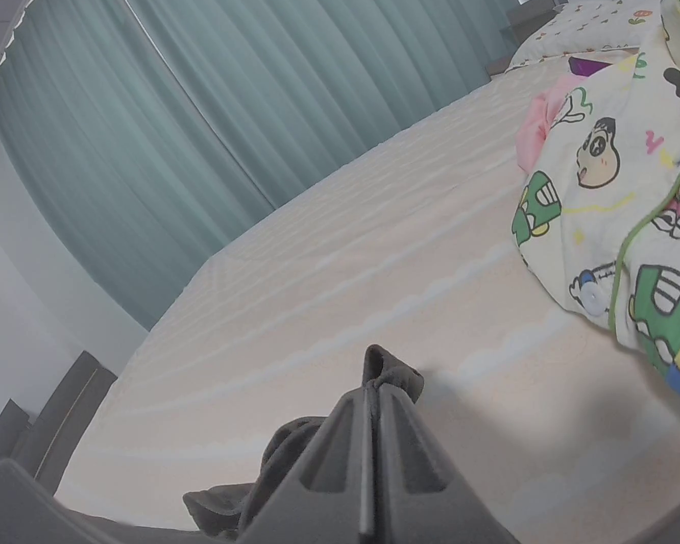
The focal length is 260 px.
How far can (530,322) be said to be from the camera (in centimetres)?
13.1

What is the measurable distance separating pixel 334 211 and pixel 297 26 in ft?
3.62

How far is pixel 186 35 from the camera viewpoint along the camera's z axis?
36.21 inches

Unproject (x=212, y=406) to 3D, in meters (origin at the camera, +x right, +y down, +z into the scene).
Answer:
(-0.139, 0.145, 0.258)

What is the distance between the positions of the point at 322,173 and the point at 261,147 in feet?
1.14

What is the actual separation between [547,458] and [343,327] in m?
0.18

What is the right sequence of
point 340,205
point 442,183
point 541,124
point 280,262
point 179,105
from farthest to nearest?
1. point 179,105
2. point 340,205
3. point 280,262
4. point 442,183
5. point 541,124

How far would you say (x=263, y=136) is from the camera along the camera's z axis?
1.22m

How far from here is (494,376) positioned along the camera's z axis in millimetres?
124

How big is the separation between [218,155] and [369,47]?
3.078ft

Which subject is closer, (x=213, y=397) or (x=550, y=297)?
(x=550, y=297)

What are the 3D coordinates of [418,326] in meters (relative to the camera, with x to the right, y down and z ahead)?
(0.057, 0.040, 0.185)

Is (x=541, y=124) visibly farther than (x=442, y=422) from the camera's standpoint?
Yes

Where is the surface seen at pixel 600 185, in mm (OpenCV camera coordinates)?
(127, -41, 88)

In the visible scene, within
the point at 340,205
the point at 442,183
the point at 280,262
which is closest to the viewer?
the point at 442,183

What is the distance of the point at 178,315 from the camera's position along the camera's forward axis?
706 mm

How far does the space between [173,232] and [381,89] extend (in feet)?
4.87

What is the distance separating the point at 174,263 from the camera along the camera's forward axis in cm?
168.0

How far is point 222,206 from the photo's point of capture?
143.2cm

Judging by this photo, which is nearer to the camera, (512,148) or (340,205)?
(512,148)

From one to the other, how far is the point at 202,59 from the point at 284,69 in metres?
0.44

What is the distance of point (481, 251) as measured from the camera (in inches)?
7.81

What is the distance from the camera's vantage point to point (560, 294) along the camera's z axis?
112 mm
